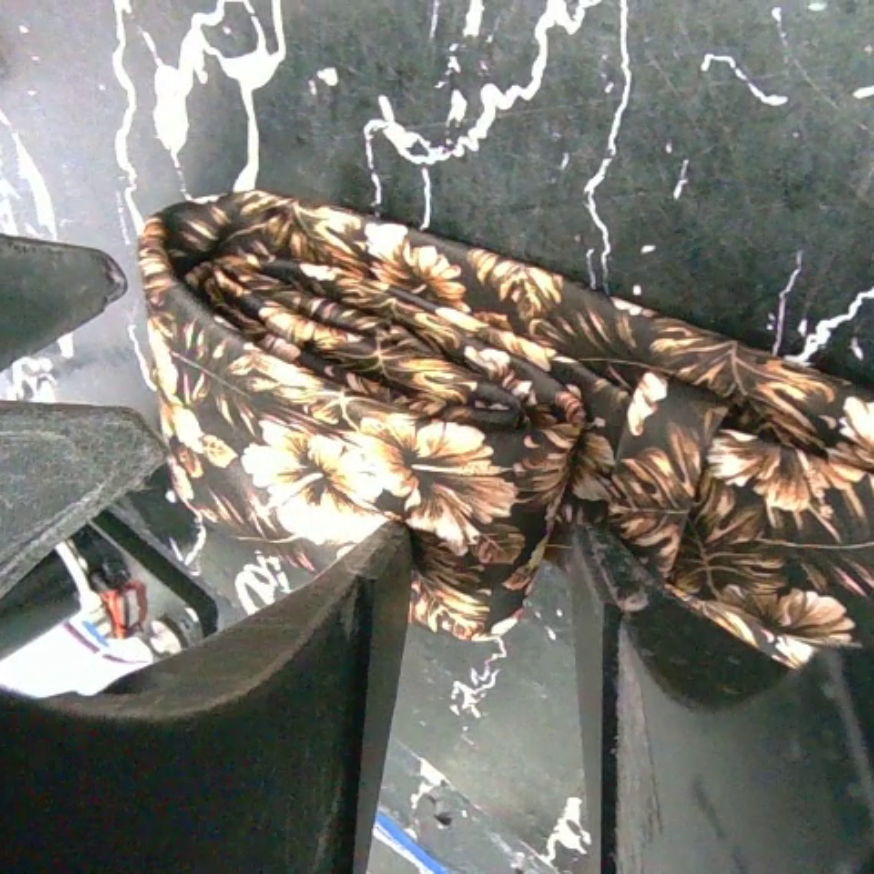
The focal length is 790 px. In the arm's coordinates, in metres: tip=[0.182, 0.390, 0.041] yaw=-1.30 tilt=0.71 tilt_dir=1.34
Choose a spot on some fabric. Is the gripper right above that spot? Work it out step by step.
Fabric: pixel (399, 381)
Going straight down, the gripper lands at: (486, 538)
Error right in the image ≈ -0.015 m
Error up in the image ≈ 0.030 m
Image right, in the arm's axes = (cos(yaw), sin(yaw)) = (cos(-1.30), sin(-1.30)) = (0.267, -0.964)
Image up, in the arm's axes = (-sin(yaw), cos(yaw)) = (0.964, 0.267)
Move = error right × image right + error up × image up = -0.015 × (0.267, -0.964) + 0.030 × (0.964, 0.267) = (0.025, 0.022) m
New position = tip + move = (0.182, 0.390) + (0.025, 0.022) = (0.207, 0.412) m
Distance to move = √(0.025² + 0.022²) = 0.033 m
Lined up (within 0.02 m)? 0.033 ≥ 0.02, so no
